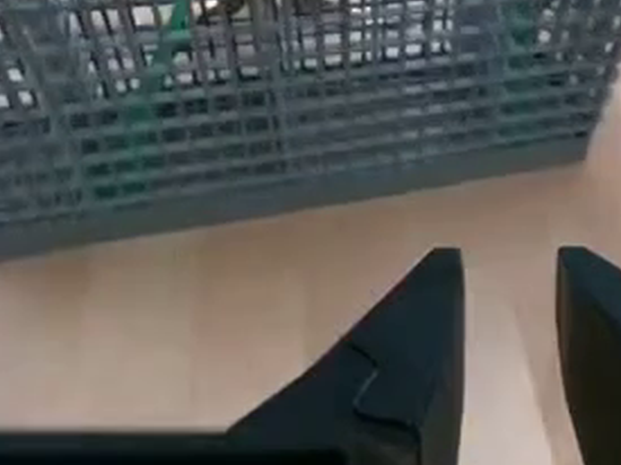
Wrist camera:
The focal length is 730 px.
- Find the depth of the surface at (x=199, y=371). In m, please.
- around 0.326 meters
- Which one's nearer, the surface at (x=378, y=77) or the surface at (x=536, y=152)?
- the surface at (x=378, y=77)
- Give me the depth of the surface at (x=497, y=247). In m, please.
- around 0.350 meters
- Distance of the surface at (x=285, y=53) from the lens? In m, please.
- around 0.287 meters
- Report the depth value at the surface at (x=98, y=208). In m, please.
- around 0.342 meters
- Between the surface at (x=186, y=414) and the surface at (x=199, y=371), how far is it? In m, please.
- around 0.018 meters
